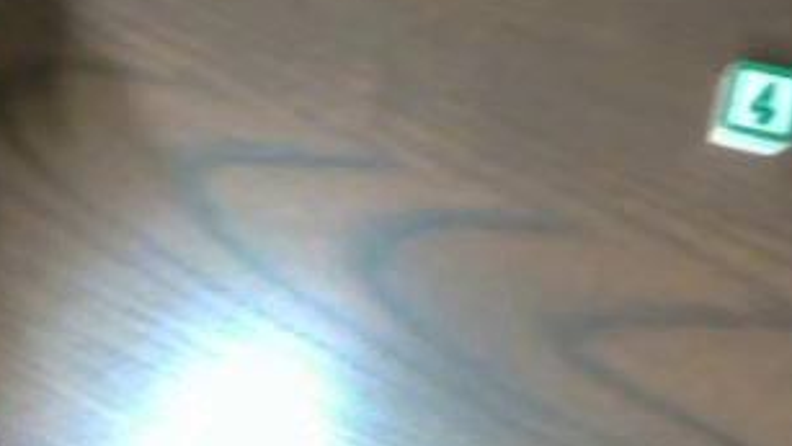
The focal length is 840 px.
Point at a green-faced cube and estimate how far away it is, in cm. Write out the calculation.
Location: (759, 114)
Endpoints: (751, 153), (771, 65)
Span in pixels = sqrt((771 - 751)**2 + (153 - 65)**2) = 90 px
Real span ~ 3.6 cm
Depth = focal length * real span / span in pixels = 840 * 3.6 / 90 = 33.6 cm
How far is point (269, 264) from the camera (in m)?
0.388
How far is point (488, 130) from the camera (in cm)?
37.9
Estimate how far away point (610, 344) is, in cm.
36.4
